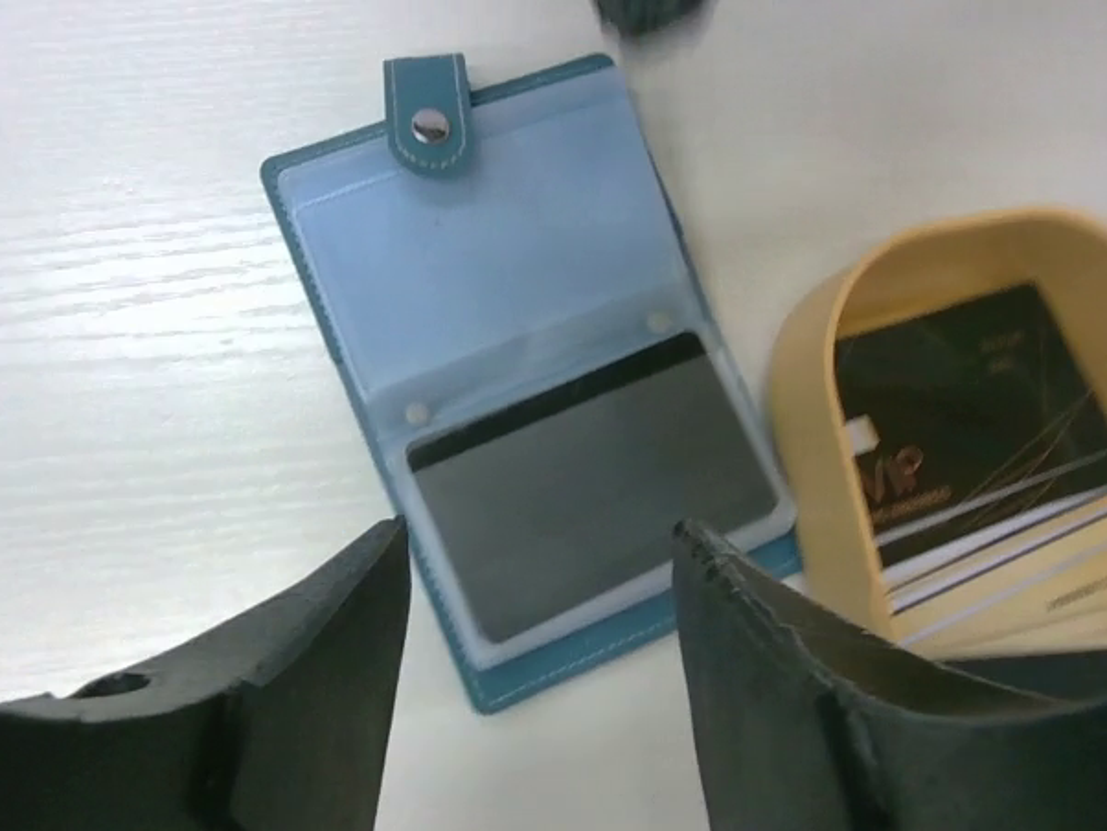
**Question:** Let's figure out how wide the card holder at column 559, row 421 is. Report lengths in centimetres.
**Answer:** The true width of the card holder at column 559, row 421 is 10.0 cm.

